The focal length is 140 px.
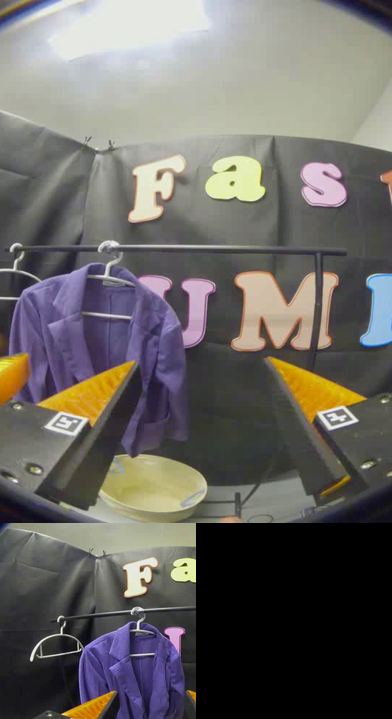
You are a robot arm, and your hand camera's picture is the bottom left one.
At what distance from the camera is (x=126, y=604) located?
839 mm

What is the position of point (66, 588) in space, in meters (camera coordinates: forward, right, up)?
(0.807, -0.215, 0.228)

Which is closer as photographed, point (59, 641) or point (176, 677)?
point (176, 677)

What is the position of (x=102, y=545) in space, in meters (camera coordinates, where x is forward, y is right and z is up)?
(1.118, -0.040, 0.824)

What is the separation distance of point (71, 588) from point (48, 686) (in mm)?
653

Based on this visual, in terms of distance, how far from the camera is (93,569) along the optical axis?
40.38 inches

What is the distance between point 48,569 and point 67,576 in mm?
156

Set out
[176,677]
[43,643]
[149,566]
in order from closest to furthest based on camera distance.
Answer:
[176,677], [43,643], [149,566]

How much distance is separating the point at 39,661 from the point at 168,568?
38.04 inches

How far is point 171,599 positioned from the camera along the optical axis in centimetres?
67.2

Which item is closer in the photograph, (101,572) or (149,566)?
(149,566)

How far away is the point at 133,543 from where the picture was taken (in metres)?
1.005

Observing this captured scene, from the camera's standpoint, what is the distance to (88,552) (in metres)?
0.987

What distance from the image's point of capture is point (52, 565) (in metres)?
0.727

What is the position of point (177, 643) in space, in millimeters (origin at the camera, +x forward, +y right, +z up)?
(609, 423, -138)

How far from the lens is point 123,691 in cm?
34.5

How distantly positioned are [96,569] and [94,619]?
1.549ft

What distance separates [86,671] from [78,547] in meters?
0.965

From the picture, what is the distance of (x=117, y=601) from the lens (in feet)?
2.887

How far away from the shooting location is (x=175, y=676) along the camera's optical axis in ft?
1.271

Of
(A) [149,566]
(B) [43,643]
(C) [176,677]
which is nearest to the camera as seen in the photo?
(C) [176,677]

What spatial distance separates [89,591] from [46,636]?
1.586 feet

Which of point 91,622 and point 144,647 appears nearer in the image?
point 144,647
